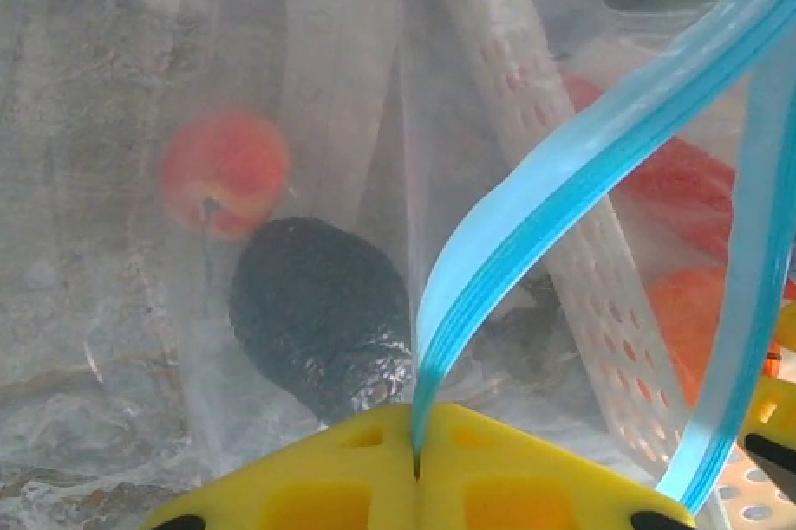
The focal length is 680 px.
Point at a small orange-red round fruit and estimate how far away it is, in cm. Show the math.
Position in the image: (224, 168)
Endpoints: (197, 227), (254, 113)
Size in pixels = sqrt((254 - 197)**2 + (227 - 113)**2) = 127 px
Real size ~ 4.9 cm
Distance from the camera = focal length * real size / size in pixels = 680 * 4.9 / 127 = 26.2 cm
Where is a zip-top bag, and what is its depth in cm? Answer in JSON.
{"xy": [13, 116], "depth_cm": 24.8}
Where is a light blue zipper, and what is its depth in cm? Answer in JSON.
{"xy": [604, 142], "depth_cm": 8.6}
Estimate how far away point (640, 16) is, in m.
0.299
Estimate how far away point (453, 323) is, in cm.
8.3
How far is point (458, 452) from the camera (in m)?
0.075
